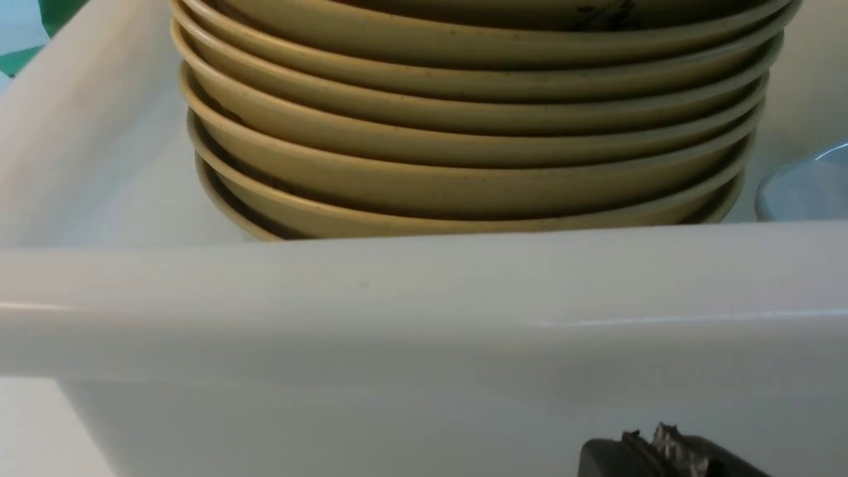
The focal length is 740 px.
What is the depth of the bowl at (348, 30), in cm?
20.3
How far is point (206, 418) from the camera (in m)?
0.174
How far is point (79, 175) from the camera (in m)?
0.208
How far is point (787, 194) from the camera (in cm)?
26.5
